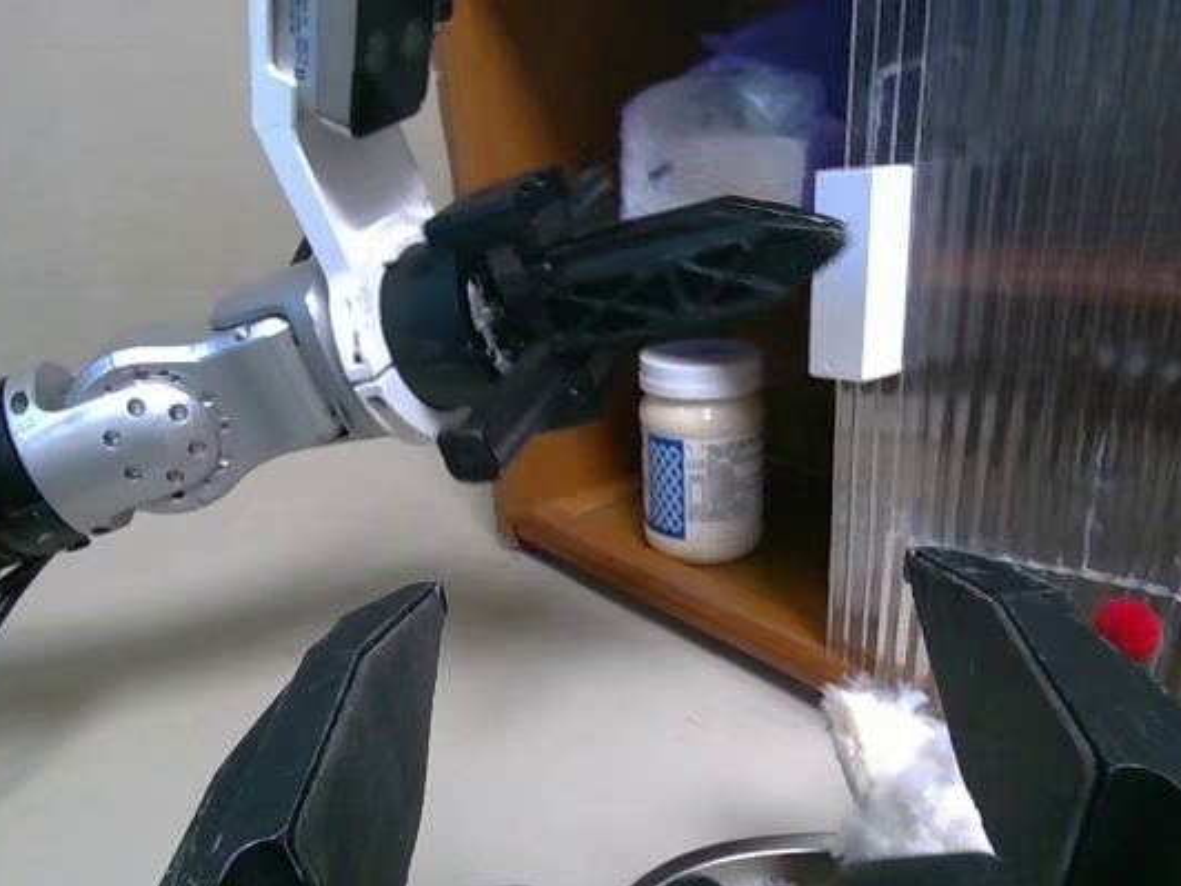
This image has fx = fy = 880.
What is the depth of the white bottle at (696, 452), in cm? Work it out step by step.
Real size ≈ 5.0 cm
Endpoints: (642, 452), (762, 452)
Size in pixels = 762 - 642 = 120 px
Depth = focal length * real size / size in pixels = 880 * 5.0 / 120 = 36.7 cm
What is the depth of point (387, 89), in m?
0.220
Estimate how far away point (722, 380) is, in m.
0.347
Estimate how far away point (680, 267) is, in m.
0.204
